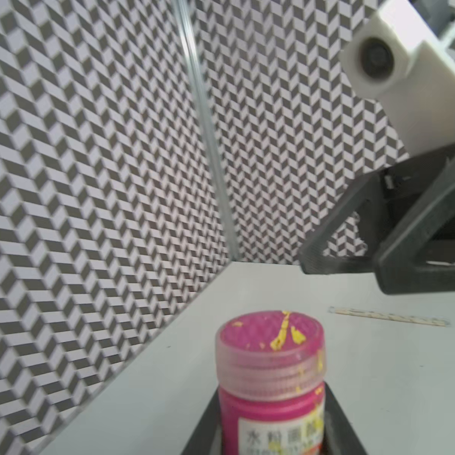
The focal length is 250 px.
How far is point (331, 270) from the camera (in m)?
0.163
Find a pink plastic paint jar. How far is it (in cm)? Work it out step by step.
Position in the image: (269, 345)
Edge pixels: (219, 382), (323, 382)
Size in the image = 323 - 219 = 104 px
Actual size: about 3.0 cm
Distance = focal length * actual size / size in the image = 250 * 3.0 / 104 = 7.2 cm
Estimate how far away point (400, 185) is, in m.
0.163
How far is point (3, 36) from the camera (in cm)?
34.7
